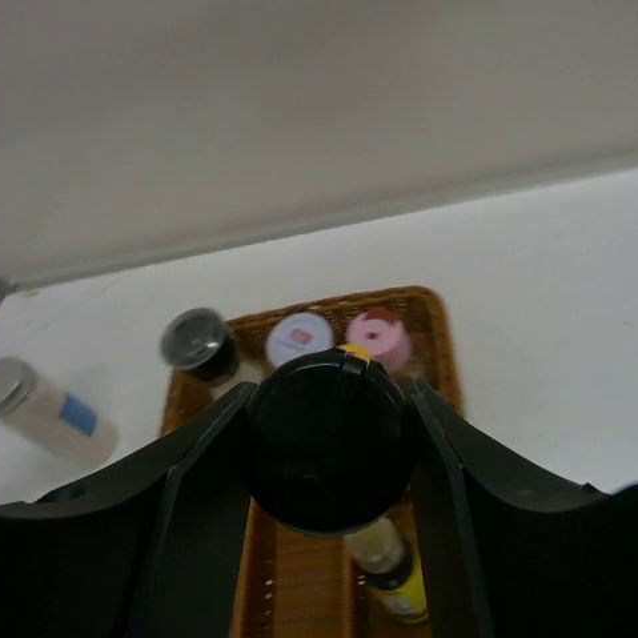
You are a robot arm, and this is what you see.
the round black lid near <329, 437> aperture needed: 39 mm.
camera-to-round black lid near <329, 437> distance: 115 mm.
